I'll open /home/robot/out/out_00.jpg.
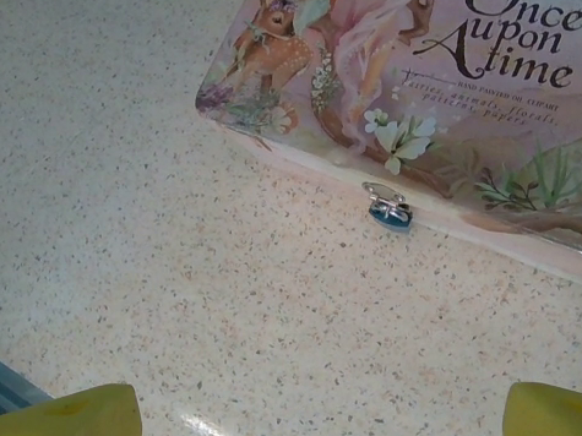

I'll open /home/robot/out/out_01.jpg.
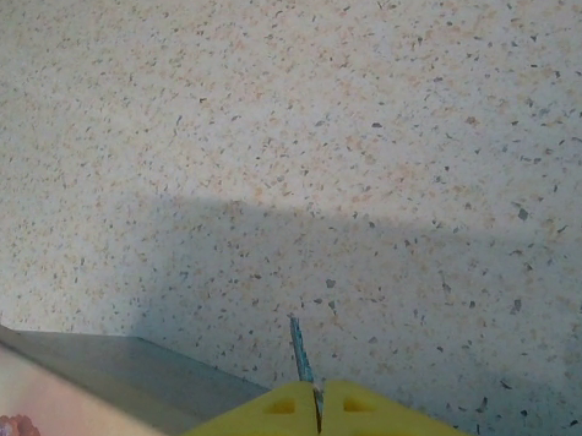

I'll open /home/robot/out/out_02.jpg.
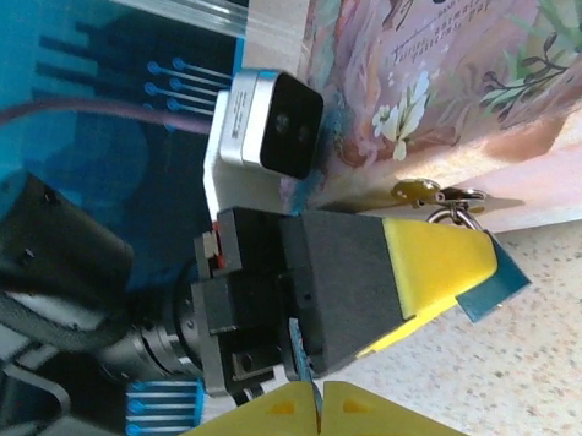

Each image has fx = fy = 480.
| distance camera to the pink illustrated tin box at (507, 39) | 13 cm |
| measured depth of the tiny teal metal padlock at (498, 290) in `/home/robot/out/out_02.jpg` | 16 cm |
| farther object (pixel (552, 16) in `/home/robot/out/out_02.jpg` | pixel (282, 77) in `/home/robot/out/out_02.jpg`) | Pixel (282, 77) in `/home/robot/out/out_02.jpg` |
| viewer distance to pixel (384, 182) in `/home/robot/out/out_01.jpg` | 20 cm |
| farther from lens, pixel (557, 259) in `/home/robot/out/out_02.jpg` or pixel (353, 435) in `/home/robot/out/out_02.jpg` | Pixel (557, 259) in `/home/robot/out/out_02.jpg` |
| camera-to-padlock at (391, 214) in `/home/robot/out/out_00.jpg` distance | 26 cm |
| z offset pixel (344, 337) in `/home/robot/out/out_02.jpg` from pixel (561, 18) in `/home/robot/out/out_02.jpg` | 5 cm |
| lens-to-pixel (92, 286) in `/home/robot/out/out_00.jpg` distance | 38 cm |
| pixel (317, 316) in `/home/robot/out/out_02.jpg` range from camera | 17 cm |
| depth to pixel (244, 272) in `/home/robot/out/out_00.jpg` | 34 cm |
